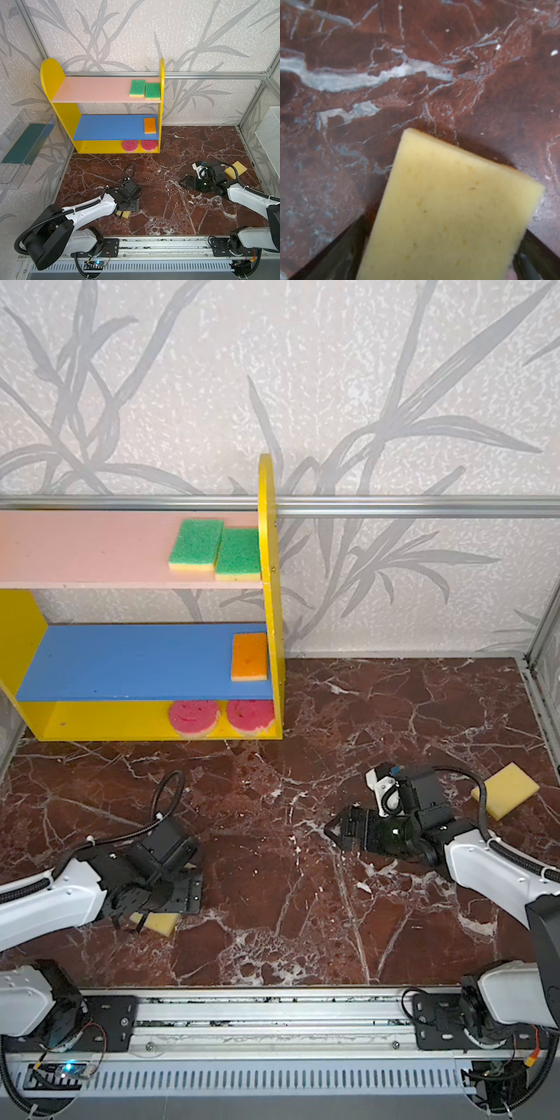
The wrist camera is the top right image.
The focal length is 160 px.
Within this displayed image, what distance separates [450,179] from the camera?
0.228ft

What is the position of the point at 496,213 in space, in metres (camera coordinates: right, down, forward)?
(0.035, 0.031, 0.068)

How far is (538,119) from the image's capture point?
0.083 m

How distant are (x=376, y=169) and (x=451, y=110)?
0.055 metres

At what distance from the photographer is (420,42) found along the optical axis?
85 mm

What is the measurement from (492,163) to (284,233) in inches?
5.20

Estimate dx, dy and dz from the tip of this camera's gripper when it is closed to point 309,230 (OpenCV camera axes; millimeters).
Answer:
(-77, 2, 12)

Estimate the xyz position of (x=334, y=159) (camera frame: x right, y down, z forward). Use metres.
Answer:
(-0.050, 0.011, 0.099)

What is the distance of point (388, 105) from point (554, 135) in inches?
3.81

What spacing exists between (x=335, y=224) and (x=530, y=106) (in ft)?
0.442

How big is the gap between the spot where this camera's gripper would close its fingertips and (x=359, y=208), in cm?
4.7

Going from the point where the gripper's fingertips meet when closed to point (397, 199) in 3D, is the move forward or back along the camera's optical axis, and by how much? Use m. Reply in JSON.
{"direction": "back", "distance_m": 0.020}

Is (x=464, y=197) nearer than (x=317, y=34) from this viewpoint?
Yes

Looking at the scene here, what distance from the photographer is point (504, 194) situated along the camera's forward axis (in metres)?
0.067

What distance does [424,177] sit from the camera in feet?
0.233

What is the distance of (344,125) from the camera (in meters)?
0.096

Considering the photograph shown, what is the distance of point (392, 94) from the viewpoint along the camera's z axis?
9.0cm

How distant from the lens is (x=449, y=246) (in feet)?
0.238

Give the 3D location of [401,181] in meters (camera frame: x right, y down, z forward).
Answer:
(-0.008, 0.018, 0.073)

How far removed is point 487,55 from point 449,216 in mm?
80

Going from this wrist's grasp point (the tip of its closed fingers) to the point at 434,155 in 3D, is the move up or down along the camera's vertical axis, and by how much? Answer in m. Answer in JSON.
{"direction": "up", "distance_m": 0.044}

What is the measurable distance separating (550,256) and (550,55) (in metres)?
0.092

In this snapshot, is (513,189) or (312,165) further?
(312,165)

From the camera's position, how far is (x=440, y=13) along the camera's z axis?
8.2 centimetres

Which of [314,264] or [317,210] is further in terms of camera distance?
[317,210]
